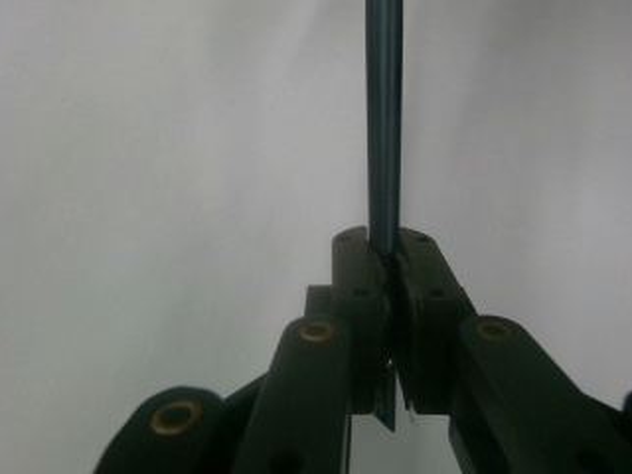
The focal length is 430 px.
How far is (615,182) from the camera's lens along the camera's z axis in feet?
0.617

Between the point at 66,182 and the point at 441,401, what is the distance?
0.157m

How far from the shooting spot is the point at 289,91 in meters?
0.189

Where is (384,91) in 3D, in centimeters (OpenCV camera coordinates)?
(1.4, -2.9, 8.5)

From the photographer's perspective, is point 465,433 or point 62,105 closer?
point 465,433

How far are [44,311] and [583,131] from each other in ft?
0.778

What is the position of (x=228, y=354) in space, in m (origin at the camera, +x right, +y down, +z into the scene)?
(-0.031, 0.041, 0.152)

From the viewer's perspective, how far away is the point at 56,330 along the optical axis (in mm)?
150

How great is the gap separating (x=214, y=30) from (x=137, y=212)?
0.304 ft

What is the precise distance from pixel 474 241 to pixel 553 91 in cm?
9.3

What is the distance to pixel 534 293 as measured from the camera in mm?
168

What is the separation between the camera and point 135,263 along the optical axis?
160 millimetres

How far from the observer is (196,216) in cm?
16.7

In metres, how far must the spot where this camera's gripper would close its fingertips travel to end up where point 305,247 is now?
0.057

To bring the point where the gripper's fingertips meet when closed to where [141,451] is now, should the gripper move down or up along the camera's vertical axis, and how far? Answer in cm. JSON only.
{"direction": "down", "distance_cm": 1.9}

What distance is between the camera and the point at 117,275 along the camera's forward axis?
158 millimetres

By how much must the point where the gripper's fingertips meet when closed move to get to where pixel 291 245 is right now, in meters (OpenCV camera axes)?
(-0.025, -0.004, 0.054)

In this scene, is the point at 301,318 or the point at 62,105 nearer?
the point at 301,318

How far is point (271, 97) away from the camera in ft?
0.615

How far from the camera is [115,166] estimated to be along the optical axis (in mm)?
172

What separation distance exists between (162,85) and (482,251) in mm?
151

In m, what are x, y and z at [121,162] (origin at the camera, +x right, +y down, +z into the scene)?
(-0.076, -0.029, 0.172)

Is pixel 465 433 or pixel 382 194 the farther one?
pixel 382 194

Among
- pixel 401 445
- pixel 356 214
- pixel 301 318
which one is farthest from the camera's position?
pixel 356 214

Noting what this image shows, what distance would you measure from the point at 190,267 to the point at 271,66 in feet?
0.319

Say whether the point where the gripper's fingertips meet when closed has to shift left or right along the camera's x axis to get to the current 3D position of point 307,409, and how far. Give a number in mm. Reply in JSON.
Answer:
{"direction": "left", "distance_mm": 17}

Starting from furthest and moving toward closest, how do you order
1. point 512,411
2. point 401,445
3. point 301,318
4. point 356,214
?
point 356,214 > point 401,445 > point 301,318 > point 512,411
